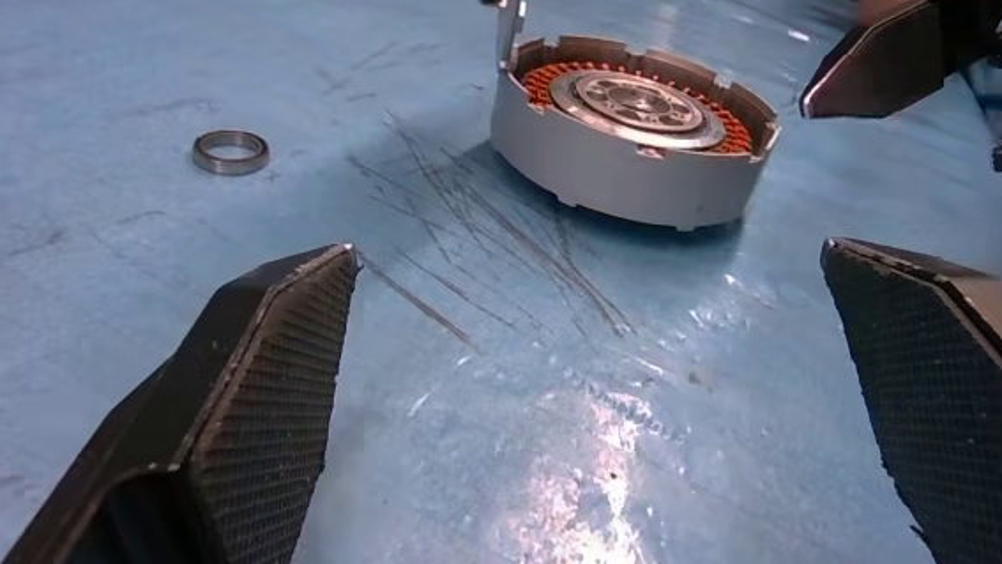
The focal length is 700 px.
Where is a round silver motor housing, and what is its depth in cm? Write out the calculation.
Pixel: (601, 170)
Edge pixels: (496, 102), (765, 162)
Size in pixels = sqrt((765 - 496)^2 + (162 - 102)^2) = 276 px
Actual size ≈ 8.4 cm
Depth = focal length * actual size / size in pixels = 700 * 8.4 / 276 = 21.3 cm
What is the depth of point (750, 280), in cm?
20.4
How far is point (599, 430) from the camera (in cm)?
14.1
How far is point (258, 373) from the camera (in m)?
0.07
